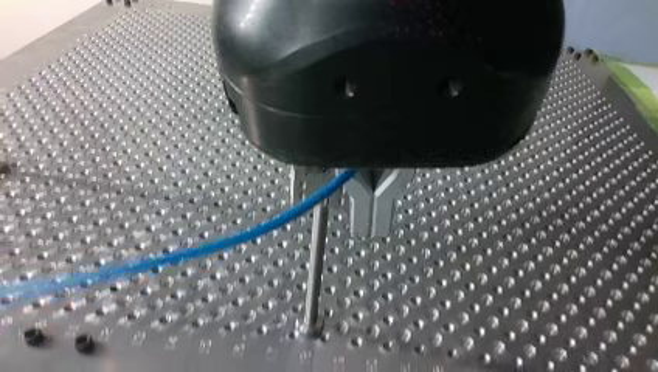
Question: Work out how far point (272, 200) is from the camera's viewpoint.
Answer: 40.1 cm

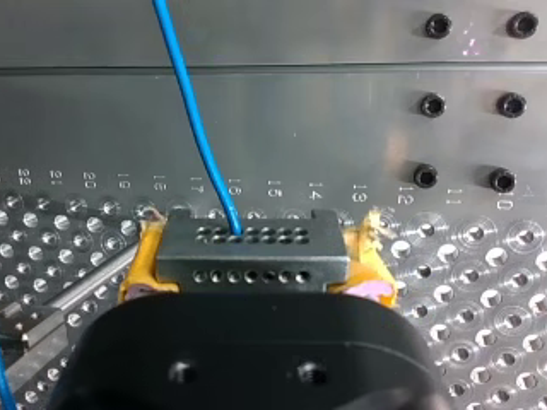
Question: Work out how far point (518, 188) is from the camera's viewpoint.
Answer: 21.9 cm

